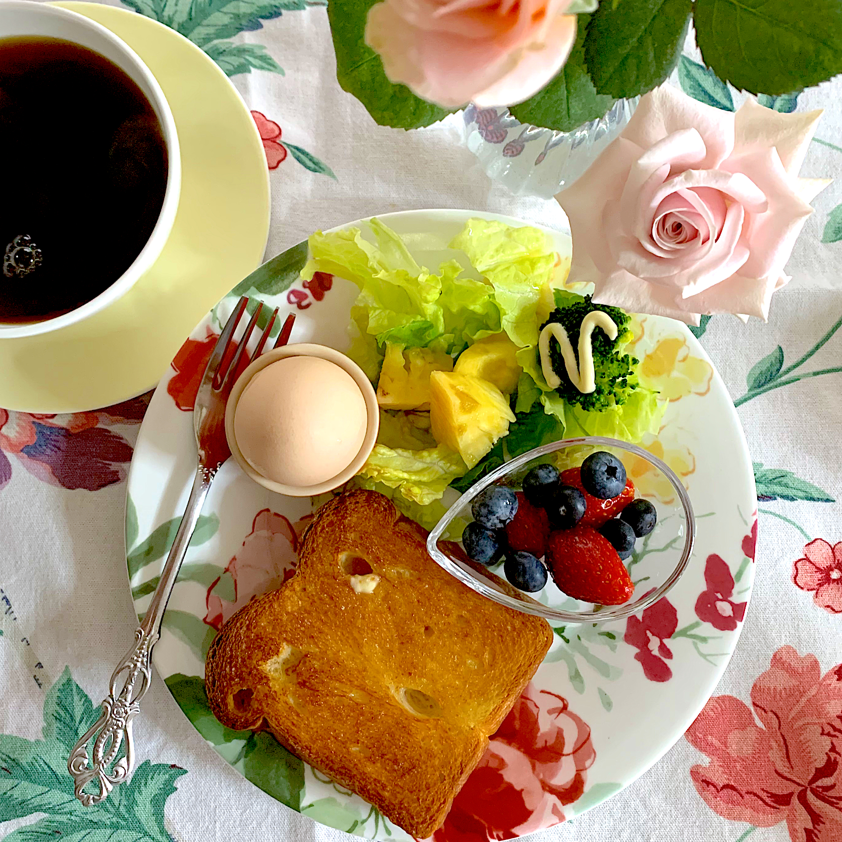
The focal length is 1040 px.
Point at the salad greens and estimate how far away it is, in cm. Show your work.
Position in the image: (453, 329)
Edge pixels: (350, 228), (551, 440)
Span in the image = sqrt((551 - 350)**2 + (440 - 228)**2) = 292 px
Actual span ~ 10.3 cm
Distance = focal length * actual span / span in the image = 1040 * 10.3 / 292 = 36.7 cm
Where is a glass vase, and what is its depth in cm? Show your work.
Position in the image: (538, 147)
Edge pixels: (471, 151), (624, 127)
Span in the image = sqrt((624 - 471)**2 + (151 - 127)**2) = 155 px
Actual span ~ 5.4 cm
Distance = focal length * actual span / span in the image = 1040 * 5.4 / 155 = 36.2 cm
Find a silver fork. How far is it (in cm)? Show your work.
Position in the image: (152, 621)
Edge pixels: (88, 802), (257, 306)
Span in the image = sqrt((257 - 88)**2 + (802 - 306)**2) = 524 px
Actual span ~ 18.4 cm
Distance = focal length * actual span / span in the image = 1040 * 18.4 / 524 = 36.5 cm
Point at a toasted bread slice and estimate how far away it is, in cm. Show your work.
Position in the image: (375, 663)
Edge pixels: (271, 592), (486, 741)
Span in the image = sqrt((486 - 271)**2 + (741 - 592)**2) = 262 px
Actual span ~ 9.3 cm
Distance = focal length * actual span / span in the image = 1040 * 9.3 / 262 = 36.9 cm
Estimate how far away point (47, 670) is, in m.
0.389
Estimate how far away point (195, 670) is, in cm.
36.8
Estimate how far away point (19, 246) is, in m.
0.331
